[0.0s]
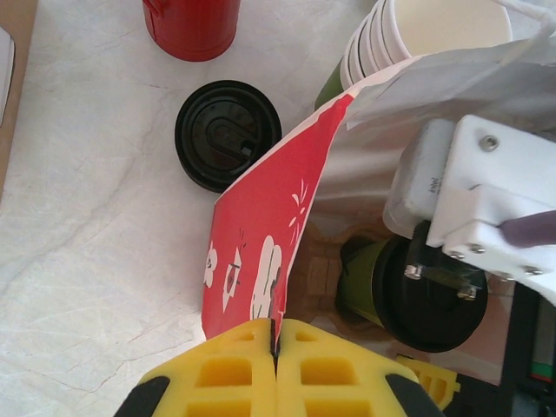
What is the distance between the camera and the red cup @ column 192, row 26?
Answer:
11.4 inches
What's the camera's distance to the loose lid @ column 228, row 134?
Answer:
11.7 inches
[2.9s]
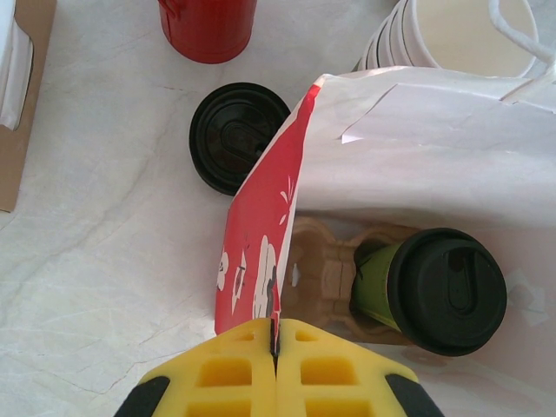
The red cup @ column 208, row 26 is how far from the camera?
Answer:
11.3 inches
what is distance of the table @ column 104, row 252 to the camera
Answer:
12.0 inches
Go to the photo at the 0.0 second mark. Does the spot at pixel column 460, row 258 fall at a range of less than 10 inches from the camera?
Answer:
yes
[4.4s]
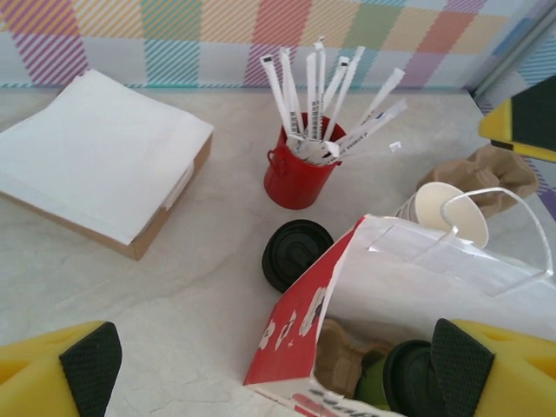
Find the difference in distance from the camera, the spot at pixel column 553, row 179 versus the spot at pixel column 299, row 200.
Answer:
8.6 inches
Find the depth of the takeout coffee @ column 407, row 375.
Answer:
12.4 inches
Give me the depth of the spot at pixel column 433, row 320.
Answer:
13.5 inches
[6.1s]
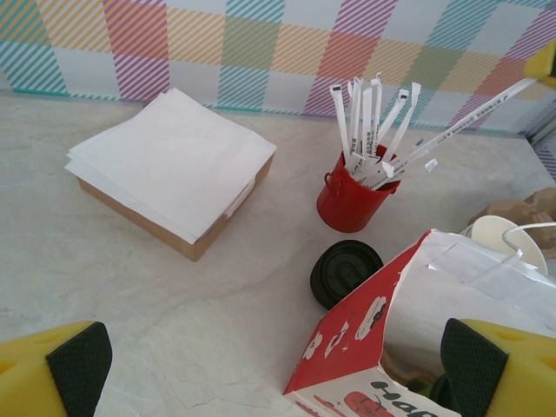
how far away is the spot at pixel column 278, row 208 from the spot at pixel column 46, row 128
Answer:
15.4 inches
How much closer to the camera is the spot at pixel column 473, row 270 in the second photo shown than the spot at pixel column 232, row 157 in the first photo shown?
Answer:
2.7 inches
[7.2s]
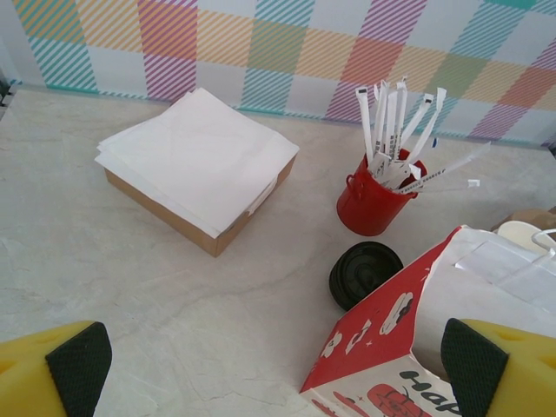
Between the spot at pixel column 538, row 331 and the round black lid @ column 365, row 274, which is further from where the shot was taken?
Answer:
the round black lid @ column 365, row 274
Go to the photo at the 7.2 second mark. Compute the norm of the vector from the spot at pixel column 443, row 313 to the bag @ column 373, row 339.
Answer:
4.6 inches
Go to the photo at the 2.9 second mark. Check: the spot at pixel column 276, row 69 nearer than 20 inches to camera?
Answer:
yes
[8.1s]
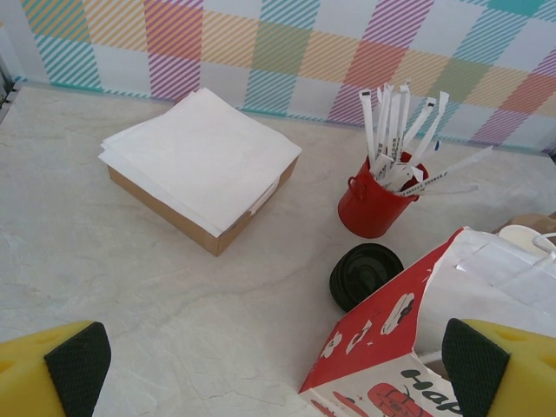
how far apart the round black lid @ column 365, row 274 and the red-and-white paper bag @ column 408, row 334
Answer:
10.0 inches
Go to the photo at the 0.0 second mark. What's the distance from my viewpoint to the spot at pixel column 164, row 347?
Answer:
12.2 inches
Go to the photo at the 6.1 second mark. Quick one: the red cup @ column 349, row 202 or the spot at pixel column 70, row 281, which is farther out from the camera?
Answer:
the red cup @ column 349, row 202
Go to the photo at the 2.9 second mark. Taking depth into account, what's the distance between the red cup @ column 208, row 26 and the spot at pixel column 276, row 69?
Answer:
3.7 inches
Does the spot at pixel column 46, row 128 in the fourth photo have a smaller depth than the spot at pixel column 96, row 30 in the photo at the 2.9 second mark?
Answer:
no
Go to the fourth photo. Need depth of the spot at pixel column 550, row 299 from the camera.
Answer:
10.0 inches
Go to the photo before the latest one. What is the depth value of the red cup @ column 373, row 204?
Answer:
19.1 inches
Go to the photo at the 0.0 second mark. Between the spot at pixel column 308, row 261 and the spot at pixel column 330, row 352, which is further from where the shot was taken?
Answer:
the spot at pixel column 308, row 261
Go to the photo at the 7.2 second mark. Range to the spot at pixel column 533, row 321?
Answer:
11.3 inches
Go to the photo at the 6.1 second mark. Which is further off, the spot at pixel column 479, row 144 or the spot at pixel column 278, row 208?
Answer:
the spot at pixel column 479, row 144
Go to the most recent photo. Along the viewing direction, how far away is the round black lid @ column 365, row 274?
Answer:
18.0 inches
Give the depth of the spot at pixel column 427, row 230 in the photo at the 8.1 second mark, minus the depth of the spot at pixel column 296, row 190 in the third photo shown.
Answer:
3.9 inches
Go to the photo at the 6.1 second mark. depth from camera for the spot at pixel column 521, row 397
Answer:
2.6 inches
